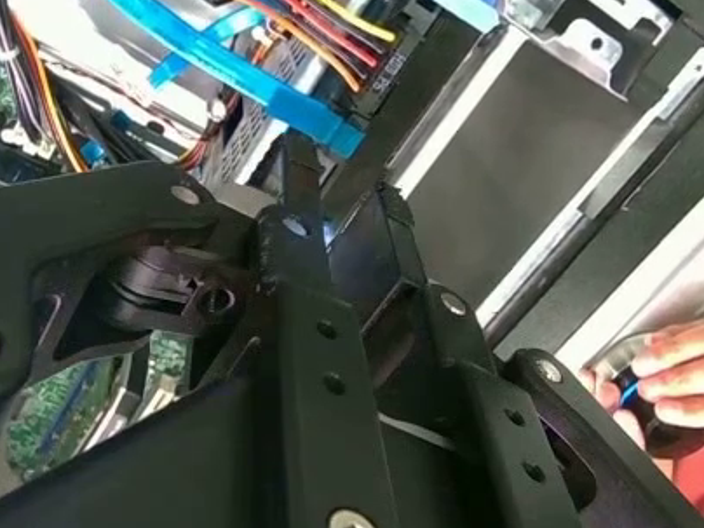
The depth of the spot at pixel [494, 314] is 213 mm.
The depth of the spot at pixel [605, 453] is 110 mm.
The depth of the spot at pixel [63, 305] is 91 mm.
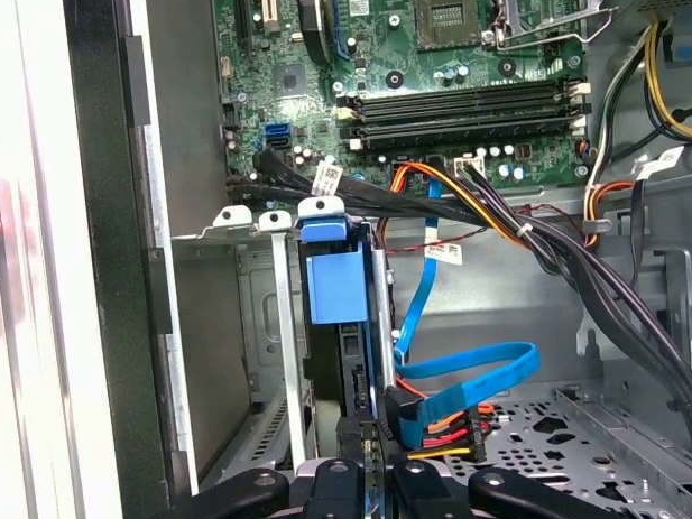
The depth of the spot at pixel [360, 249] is 173 mm.
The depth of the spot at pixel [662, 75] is 306 mm.
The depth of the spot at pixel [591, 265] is 231 mm.
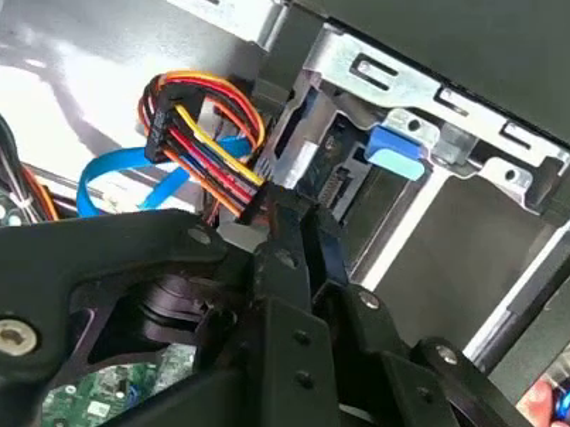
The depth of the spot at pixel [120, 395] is 359 mm.
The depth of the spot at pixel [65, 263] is 84 mm.
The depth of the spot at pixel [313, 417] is 73 mm.
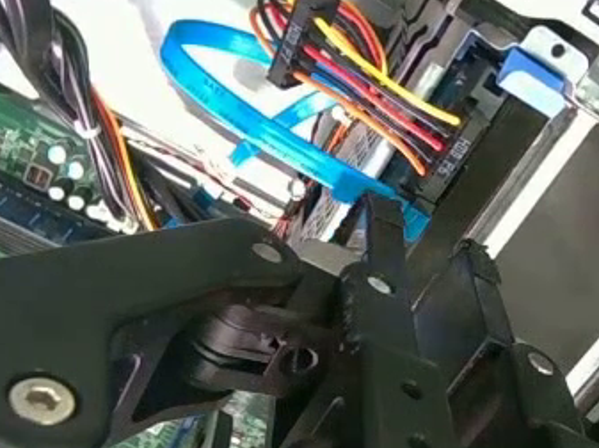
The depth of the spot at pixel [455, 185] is 189 mm.
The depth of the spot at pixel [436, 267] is 197 mm.
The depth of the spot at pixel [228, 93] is 182 mm.
